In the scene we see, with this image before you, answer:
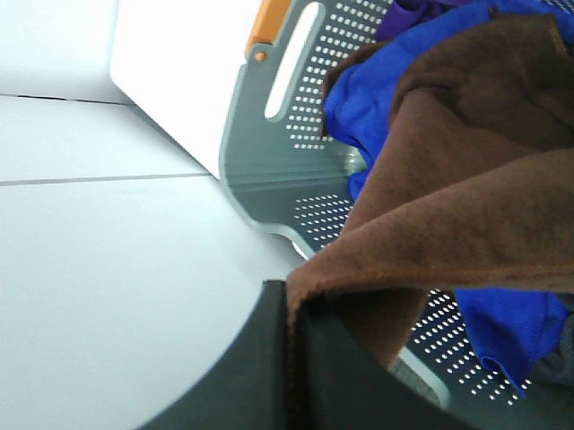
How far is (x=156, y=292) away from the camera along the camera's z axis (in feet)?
1.567

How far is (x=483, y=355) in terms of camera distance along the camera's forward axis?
33.8 centimetres

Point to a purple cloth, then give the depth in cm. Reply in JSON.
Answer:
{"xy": [404, 13], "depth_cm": 41.6}

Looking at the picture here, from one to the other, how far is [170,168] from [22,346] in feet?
1.285

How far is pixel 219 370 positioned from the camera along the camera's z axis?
77 millimetres

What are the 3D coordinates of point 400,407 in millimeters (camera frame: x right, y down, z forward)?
(16, 30, 63)

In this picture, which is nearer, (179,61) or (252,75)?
(252,75)

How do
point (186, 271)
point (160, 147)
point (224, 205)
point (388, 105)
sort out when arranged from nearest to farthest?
1. point (388, 105)
2. point (186, 271)
3. point (224, 205)
4. point (160, 147)

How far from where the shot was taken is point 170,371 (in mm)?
401

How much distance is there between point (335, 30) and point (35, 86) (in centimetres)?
64.7

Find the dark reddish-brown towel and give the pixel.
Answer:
(466, 198)

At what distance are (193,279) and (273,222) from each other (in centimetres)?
16.3

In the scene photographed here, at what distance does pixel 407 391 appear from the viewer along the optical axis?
6.9 cm

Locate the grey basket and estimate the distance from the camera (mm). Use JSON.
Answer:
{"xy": [270, 171], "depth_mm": 455}

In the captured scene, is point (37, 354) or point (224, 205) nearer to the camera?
point (37, 354)

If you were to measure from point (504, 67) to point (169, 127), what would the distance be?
586mm

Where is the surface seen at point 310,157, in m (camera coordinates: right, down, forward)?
(0.028, -0.043, 0.491)

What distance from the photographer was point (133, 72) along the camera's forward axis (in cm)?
86.3

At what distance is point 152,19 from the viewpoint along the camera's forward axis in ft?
2.594

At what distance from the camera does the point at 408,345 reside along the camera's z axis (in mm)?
344

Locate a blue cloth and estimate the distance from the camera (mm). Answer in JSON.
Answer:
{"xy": [377, 99], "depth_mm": 439}
